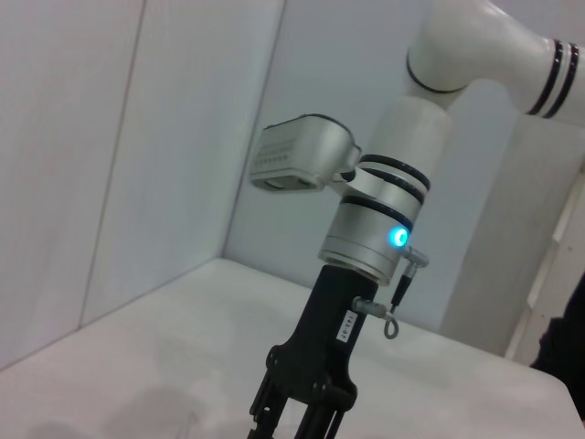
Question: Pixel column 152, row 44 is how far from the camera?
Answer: 21.8 inches

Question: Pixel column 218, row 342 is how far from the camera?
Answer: 26.7 inches

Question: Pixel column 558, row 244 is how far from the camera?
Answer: 72.2 inches

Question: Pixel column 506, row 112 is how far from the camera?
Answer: 33.0 inches

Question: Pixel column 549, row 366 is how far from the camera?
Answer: 42.2 inches

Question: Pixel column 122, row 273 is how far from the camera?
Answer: 26.4 inches

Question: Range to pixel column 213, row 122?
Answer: 30.2 inches

